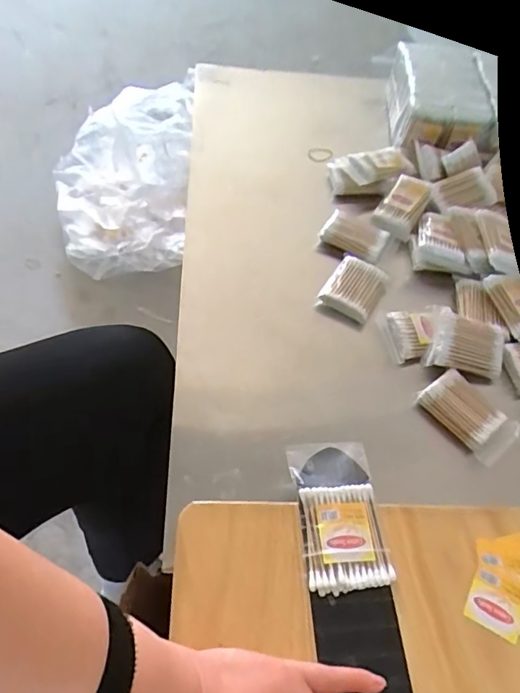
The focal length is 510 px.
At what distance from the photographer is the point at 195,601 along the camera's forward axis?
352 mm

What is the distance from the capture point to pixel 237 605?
351mm

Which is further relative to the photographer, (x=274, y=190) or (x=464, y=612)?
(x=274, y=190)

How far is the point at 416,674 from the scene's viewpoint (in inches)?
13.40

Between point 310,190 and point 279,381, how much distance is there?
1.595 ft

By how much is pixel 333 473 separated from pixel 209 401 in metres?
0.142

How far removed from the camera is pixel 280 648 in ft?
1.108

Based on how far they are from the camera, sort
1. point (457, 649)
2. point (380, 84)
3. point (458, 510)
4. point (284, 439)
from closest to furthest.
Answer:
point (457, 649) → point (458, 510) → point (284, 439) → point (380, 84)

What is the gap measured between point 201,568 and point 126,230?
39.62 inches

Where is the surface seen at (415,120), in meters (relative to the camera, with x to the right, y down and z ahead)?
(0.220, -0.320, 0.718)

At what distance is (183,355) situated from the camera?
52.0 centimetres

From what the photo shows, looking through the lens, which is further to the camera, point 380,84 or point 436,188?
point 380,84

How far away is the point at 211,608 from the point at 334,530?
103 mm

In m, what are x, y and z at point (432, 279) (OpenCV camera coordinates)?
(0.213, -0.083, 0.628)

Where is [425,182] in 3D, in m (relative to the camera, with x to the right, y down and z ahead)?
(0.214, -0.212, 0.660)

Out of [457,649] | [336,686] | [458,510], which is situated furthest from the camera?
[458,510]

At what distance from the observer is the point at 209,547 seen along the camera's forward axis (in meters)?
0.371

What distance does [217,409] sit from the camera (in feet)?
1.591

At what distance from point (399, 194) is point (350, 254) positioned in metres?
0.117

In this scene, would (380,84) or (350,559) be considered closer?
(350,559)

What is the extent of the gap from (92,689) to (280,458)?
11.06 inches

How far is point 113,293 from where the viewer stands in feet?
3.758

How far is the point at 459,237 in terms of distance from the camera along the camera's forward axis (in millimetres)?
610
